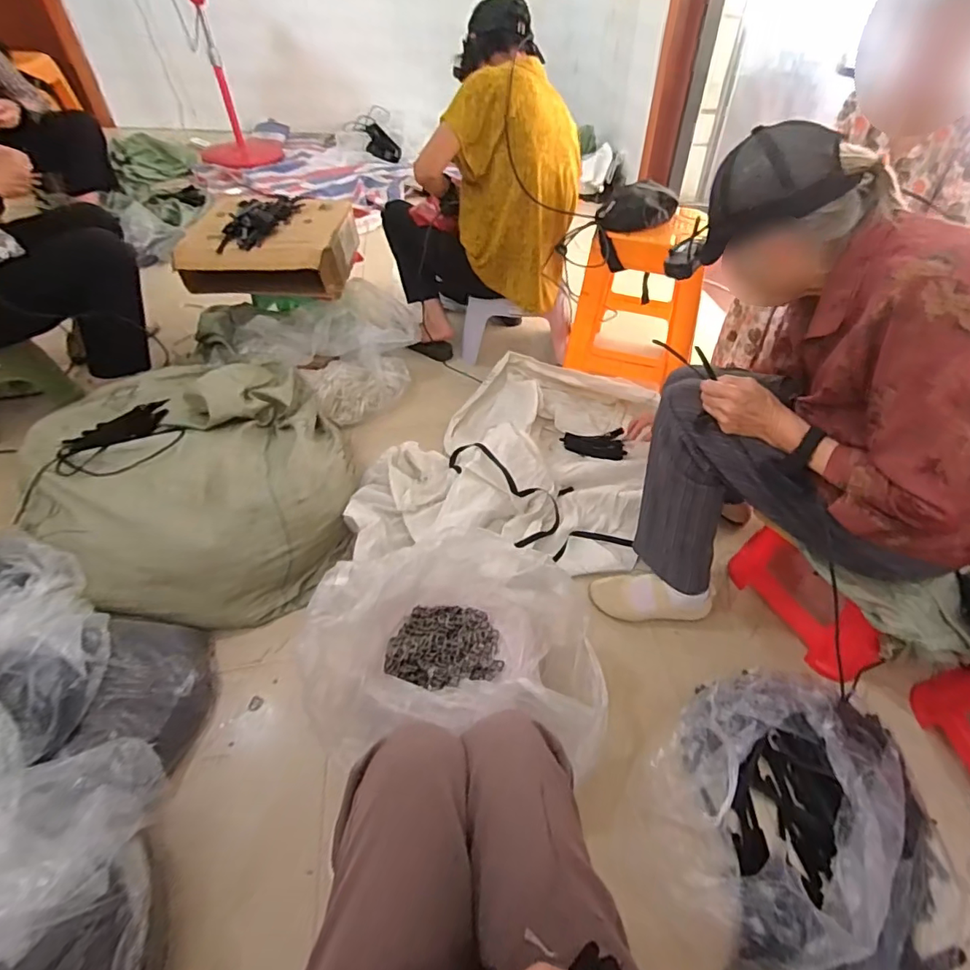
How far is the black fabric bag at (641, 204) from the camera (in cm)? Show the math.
Edges: (595, 216), (677, 199)
Physical size ≈ 21.4 cm
Size in the image = sqrt((677 - 595)^2 + (216 - 199)^2) = 84 px
Focal length ≈ 520 px
Distance = focal length * physical size / size in the image = 520 * 21.4 / 84 = 132.5 cm
